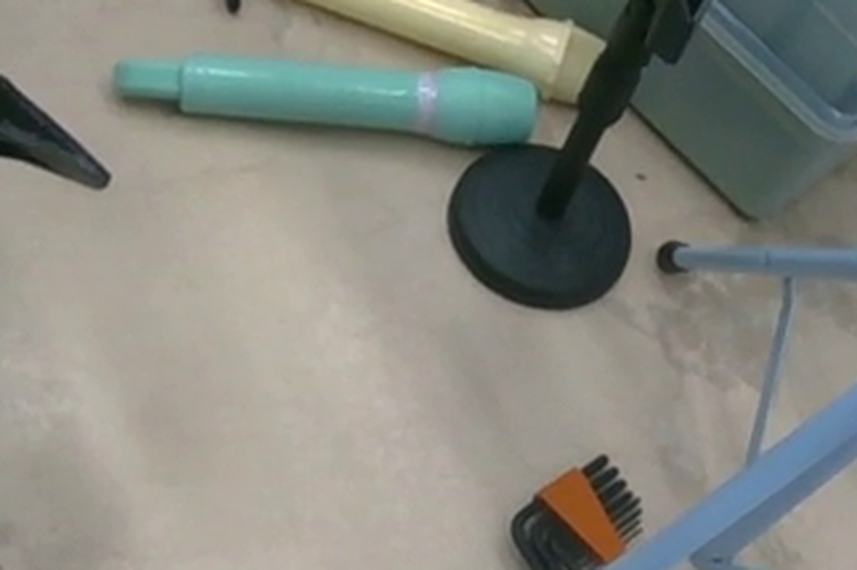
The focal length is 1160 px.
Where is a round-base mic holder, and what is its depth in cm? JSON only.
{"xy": [547, 261], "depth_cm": 65.6}
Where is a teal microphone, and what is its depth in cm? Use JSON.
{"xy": [462, 107], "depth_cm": 66.6}
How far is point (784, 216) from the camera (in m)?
0.749
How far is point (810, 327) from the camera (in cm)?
71.1
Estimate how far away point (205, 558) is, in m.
0.536
